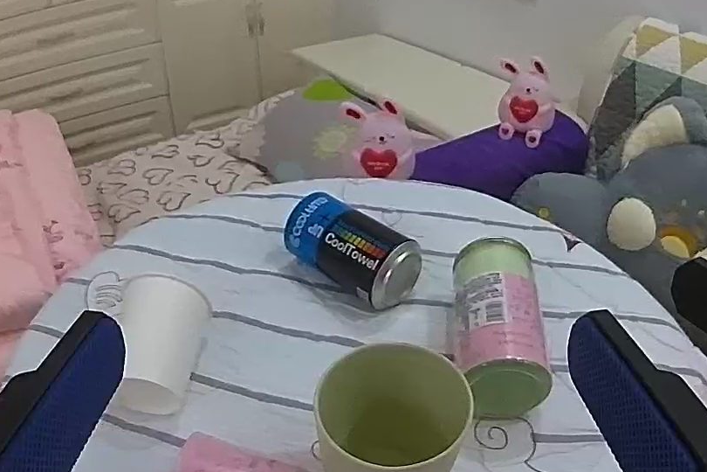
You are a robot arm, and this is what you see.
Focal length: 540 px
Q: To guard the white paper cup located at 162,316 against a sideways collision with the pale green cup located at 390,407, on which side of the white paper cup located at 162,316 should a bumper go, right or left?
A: right
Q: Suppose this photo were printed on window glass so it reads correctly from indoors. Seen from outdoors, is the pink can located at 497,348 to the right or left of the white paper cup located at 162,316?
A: left
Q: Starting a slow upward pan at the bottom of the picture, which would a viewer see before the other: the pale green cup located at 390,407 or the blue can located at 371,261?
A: the pale green cup
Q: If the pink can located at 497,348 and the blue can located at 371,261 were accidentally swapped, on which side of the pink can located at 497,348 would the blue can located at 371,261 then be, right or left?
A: right
